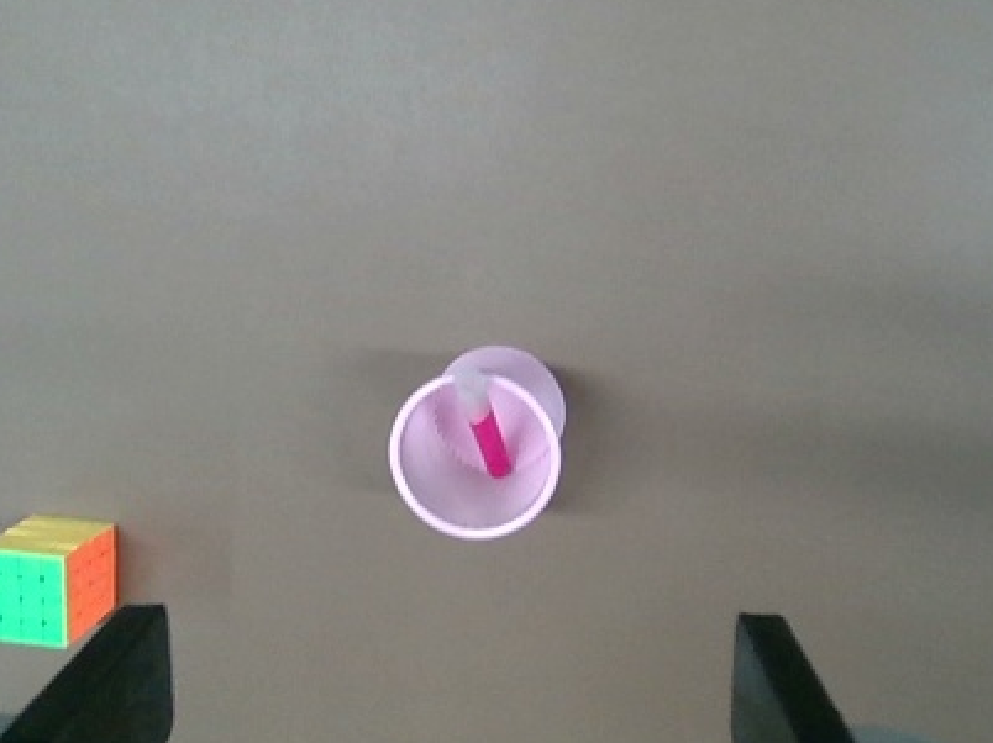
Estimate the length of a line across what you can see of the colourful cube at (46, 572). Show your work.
Physical size ≈ 8.5 cm
Edges: (46, 517), (46, 647)
Apparent size = 647 - 517 = 130 px
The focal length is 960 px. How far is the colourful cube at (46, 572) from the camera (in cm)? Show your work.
Depth = focal length × physical size / apparent size = 960 × 8.5 / 130 = 62.8 cm
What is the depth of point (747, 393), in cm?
57.9
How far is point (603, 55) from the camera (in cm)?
56.0
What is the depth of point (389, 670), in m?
0.631
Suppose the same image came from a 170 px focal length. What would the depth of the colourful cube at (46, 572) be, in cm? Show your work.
Depth = focal length × physical size / apparent size = 170 × 8.5 / 130 = 11.1 cm
